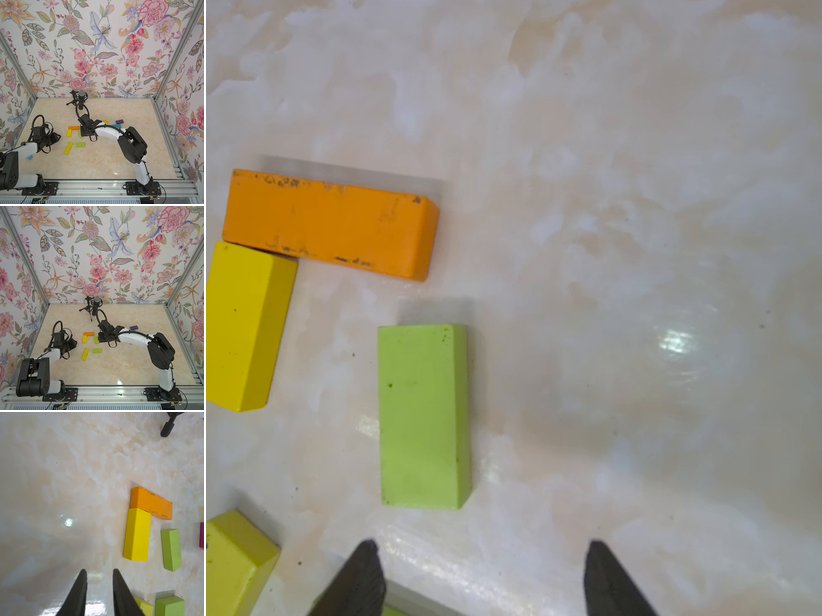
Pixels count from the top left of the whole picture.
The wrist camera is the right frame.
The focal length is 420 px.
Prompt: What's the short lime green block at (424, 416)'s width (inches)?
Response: Around 1.2 in

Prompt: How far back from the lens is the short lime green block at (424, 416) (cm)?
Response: Around 14.4 cm

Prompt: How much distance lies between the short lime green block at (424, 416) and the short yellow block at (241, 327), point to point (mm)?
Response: Around 83 mm

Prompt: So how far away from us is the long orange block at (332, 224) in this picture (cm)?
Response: Around 15.6 cm

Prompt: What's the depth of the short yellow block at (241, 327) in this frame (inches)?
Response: Around 6.4 in

